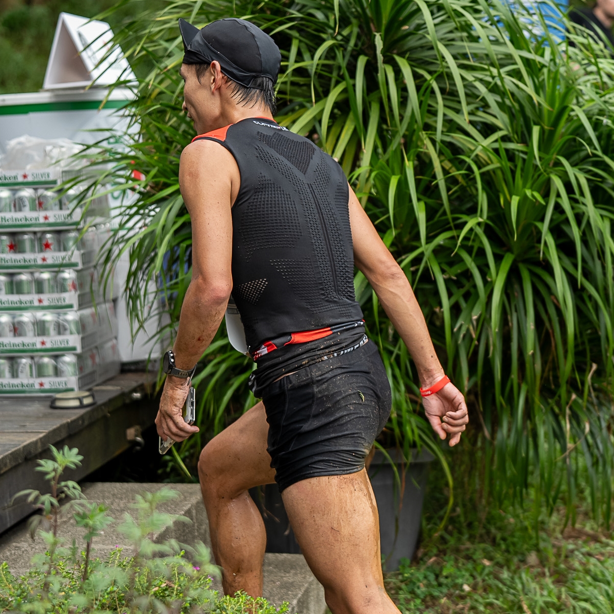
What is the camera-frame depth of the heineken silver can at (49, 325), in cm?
369.7
